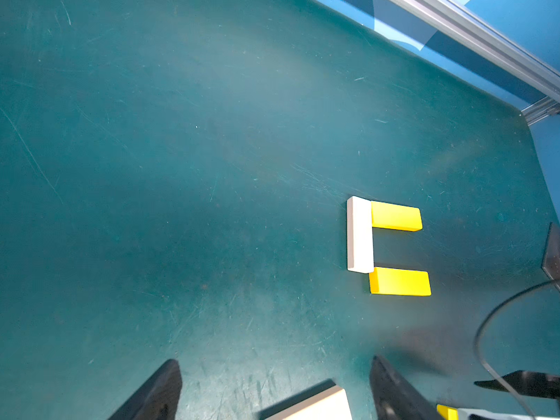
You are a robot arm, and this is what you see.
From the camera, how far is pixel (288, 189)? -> 27.3 cm
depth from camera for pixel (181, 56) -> 26.5 cm
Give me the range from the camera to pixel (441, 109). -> 44.6 cm
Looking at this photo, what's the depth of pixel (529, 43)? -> 47.0 cm
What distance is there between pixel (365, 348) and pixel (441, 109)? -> 42.3 cm
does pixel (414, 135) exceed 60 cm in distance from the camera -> no
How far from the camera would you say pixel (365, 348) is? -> 25.9 cm
